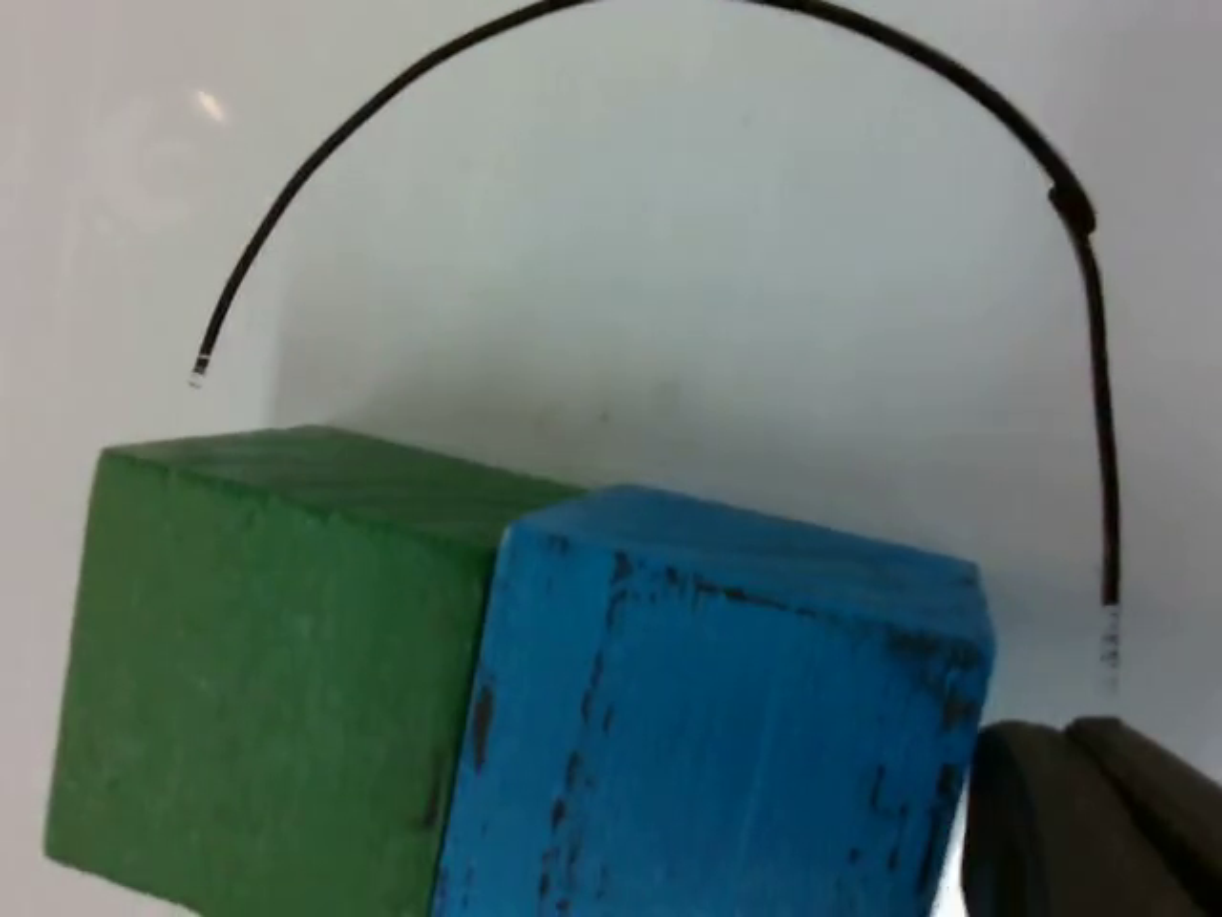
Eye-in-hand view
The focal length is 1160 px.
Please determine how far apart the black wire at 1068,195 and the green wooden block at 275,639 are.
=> 11.3 cm
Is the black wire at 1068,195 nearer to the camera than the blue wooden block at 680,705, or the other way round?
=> The blue wooden block
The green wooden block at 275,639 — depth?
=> 13.0 cm
